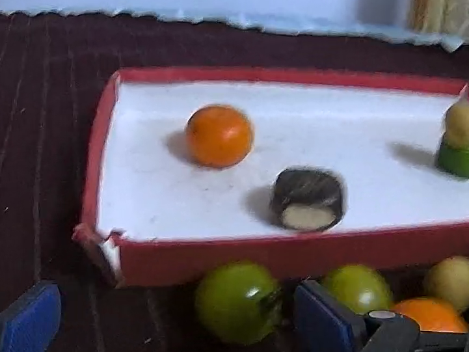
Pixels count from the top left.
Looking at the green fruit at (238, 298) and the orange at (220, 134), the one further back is the orange.
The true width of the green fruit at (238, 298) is 1.3in.
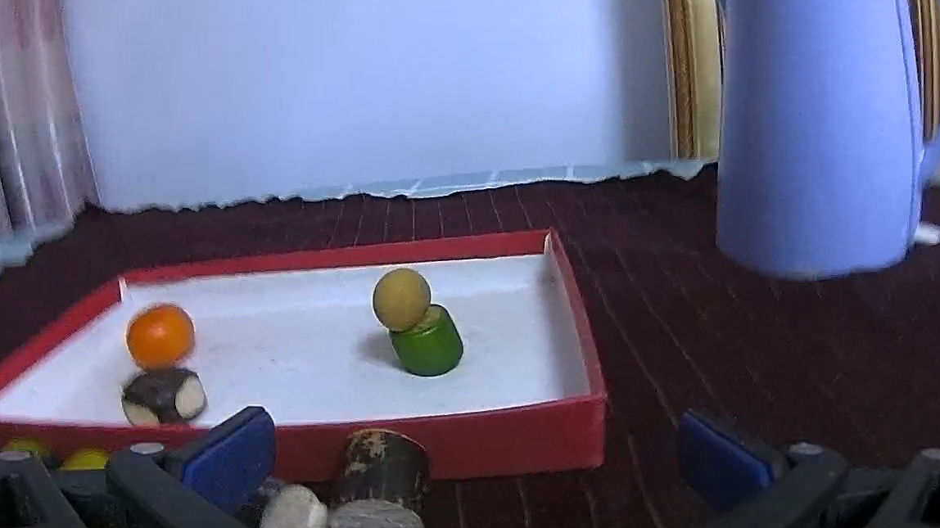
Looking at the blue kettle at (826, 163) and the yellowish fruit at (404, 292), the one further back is the blue kettle.
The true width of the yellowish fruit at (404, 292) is 1.2in.
